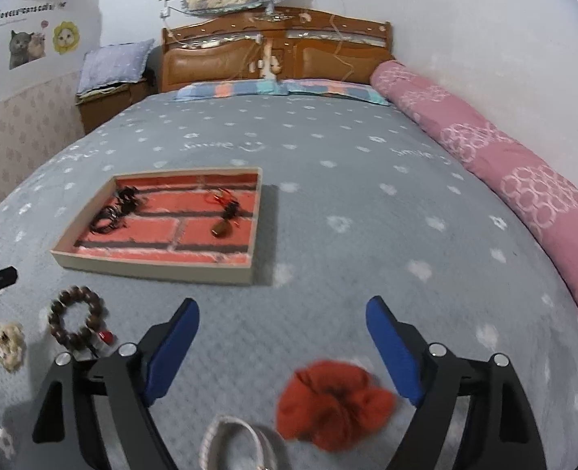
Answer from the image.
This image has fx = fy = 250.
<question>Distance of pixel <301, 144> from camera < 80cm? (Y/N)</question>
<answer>Y</answer>
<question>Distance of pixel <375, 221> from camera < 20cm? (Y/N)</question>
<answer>N</answer>
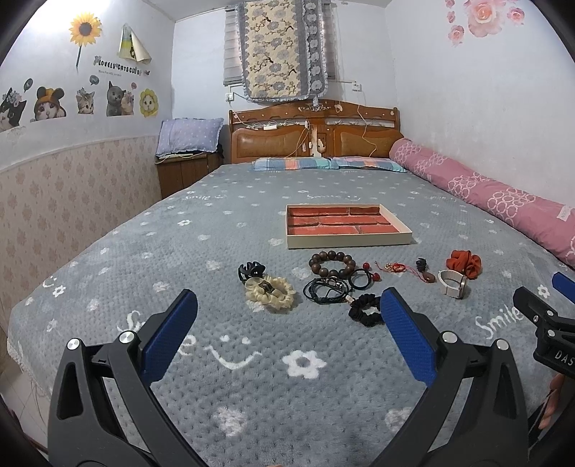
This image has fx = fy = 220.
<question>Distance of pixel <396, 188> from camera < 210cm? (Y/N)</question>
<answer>Y</answer>
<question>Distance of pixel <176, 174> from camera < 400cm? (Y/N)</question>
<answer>Y</answer>
